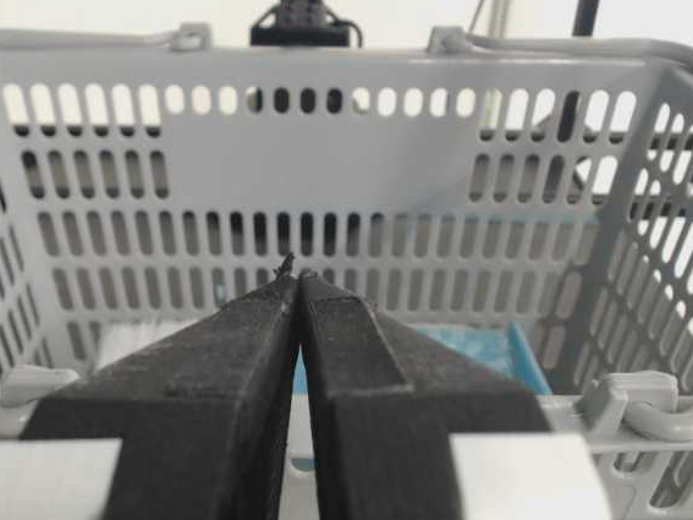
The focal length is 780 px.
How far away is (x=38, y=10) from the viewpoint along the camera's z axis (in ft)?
3.64

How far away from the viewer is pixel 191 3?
1112mm

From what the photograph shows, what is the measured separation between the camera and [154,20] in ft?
3.68

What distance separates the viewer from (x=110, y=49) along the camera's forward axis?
376 millimetres

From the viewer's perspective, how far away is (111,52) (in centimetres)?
37.6

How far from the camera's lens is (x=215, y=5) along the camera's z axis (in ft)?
3.66

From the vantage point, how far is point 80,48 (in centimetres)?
37.5

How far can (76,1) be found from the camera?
1106 mm

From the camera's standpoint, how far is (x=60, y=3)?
110.6cm
